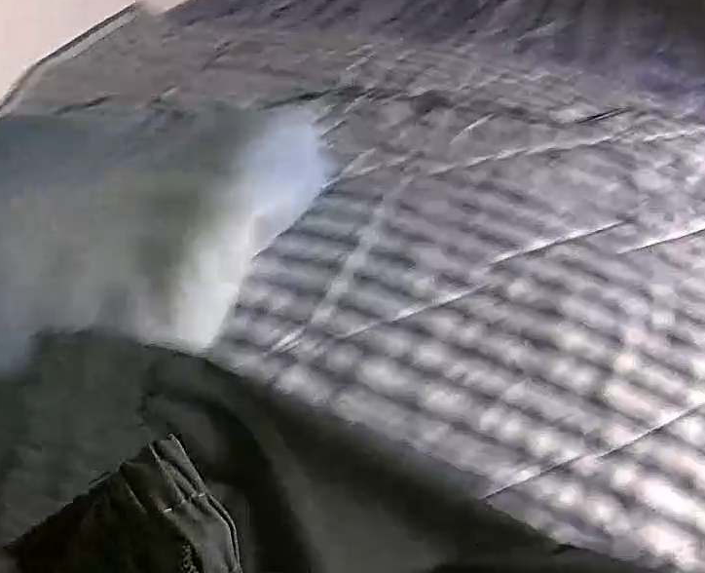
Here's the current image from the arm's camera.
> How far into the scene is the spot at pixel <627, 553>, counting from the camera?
9.0 in
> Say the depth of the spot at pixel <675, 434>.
10.6 in
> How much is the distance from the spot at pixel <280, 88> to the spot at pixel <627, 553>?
17.6 in
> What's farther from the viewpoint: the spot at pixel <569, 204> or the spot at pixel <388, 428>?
the spot at pixel <569, 204>
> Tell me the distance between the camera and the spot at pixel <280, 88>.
20.4 in
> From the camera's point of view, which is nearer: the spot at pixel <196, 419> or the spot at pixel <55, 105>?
the spot at pixel <196, 419>
